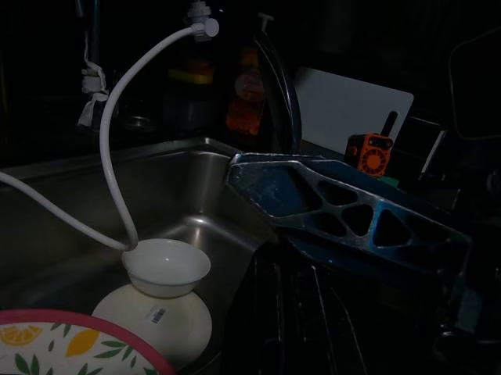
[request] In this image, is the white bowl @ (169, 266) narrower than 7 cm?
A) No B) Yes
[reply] A)
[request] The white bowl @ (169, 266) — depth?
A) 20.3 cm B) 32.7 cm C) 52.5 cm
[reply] C)
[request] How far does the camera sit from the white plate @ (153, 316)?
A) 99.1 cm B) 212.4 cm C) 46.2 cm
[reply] C)
